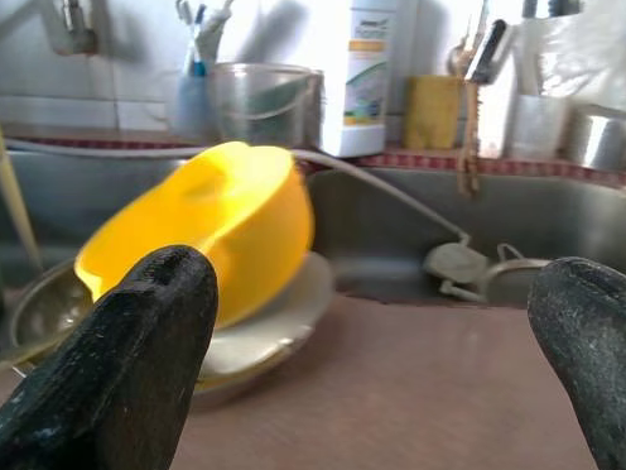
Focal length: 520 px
- distance from camera to the shallow plate located at x=261, y=335: 0.219 metres
- depth at pixel x=92, y=128: 0.672 metres
- range to pixel x=203, y=116: 0.611 metres
- lens-to-pixel x=620, y=159 distance: 0.599 metres
